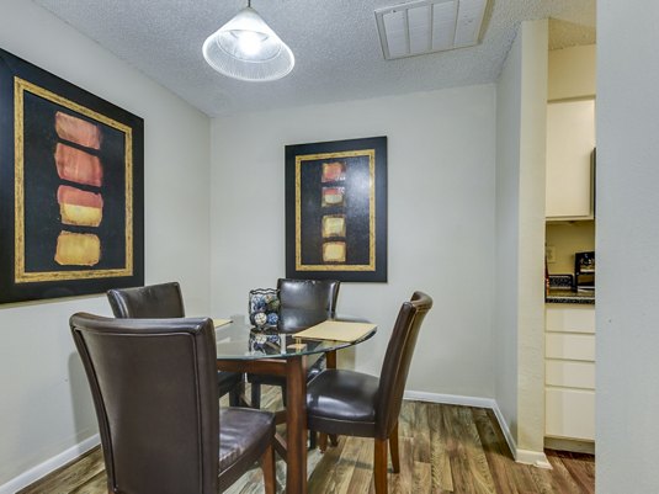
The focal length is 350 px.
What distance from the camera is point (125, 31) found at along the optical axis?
6.77ft

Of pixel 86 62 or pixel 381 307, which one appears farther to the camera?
pixel 381 307

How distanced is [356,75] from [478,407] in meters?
2.70

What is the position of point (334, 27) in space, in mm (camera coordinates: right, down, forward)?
(29, -1288, 2031)

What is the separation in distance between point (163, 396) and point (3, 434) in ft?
4.47

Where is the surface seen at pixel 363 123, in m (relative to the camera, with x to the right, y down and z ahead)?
(0.30, -1.06, 2.98)

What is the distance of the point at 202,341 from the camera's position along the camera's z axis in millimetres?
958

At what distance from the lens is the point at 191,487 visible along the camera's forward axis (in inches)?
40.9

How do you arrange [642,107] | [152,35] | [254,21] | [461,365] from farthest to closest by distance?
[461,365] → [152,35] → [254,21] → [642,107]

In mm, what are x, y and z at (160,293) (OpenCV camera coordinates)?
(-1035, 287, 2123)

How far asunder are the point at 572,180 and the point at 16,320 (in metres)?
3.23

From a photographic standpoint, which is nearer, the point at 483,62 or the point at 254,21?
the point at 254,21

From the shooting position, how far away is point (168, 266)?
2.80m

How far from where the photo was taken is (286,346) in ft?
5.14

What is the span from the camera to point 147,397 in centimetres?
102

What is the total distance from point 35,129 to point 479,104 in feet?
9.57

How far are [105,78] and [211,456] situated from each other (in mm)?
2389

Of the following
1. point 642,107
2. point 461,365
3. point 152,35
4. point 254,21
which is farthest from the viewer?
point 461,365

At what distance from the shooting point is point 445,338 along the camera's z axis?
2778 millimetres

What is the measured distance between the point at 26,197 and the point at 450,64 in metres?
2.69

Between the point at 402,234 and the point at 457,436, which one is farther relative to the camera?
the point at 402,234

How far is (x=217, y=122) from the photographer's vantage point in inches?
133

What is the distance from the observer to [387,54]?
2.31 metres
